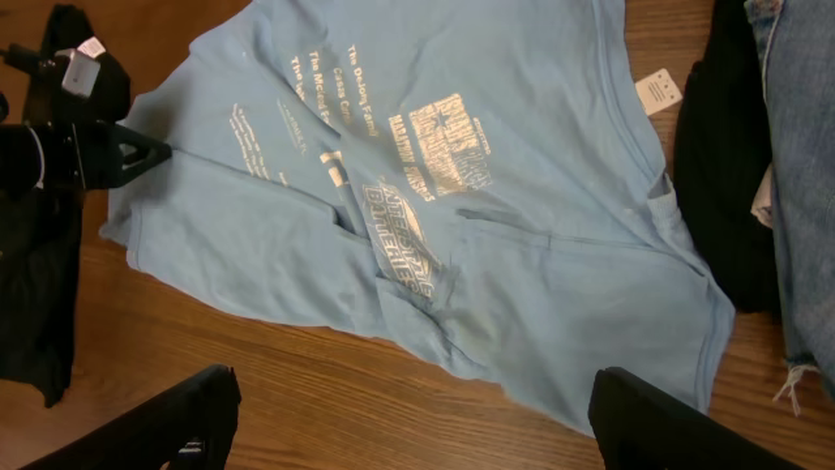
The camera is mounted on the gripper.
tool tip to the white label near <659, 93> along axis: 0.241 m
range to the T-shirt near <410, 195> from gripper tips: 0.287 m
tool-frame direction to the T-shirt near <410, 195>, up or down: down
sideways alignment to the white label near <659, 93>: right: 0.172 m
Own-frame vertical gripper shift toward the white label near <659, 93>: up
